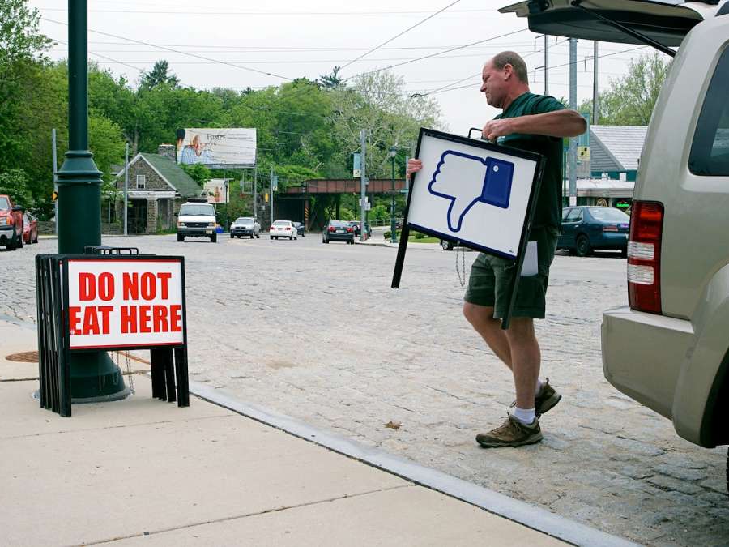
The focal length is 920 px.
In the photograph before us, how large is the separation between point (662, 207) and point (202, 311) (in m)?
8.88

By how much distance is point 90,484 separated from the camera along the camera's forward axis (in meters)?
4.05

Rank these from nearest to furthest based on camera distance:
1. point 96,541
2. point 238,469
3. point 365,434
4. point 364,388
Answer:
1. point 96,541
2. point 238,469
3. point 365,434
4. point 364,388

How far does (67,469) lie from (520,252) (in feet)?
7.84

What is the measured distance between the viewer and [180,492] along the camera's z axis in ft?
13.0

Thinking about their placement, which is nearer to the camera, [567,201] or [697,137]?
[697,137]

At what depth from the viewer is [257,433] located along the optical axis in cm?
499

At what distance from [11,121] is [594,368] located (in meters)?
60.4

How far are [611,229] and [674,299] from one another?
25587 mm

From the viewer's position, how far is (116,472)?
167 inches

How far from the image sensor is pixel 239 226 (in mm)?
59481

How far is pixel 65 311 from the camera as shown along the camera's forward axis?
522 centimetres

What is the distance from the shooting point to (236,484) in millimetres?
4096

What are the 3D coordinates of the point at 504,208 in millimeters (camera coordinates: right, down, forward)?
(691, -321, 4597)

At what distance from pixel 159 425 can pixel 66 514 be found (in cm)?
151

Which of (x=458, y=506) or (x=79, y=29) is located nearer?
(x=458, y=506)

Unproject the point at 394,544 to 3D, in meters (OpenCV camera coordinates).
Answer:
(0.11, 1.01, 3.43)

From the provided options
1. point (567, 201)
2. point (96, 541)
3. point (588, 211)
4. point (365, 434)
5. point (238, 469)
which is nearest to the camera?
point (96, 541)

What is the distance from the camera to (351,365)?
7.70m

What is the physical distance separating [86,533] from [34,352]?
458 centimetres

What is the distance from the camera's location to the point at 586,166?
131 feet

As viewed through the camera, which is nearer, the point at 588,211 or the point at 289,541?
the point at 289,541

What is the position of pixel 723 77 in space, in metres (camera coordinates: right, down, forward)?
(1.30, -0.71, 3.40)
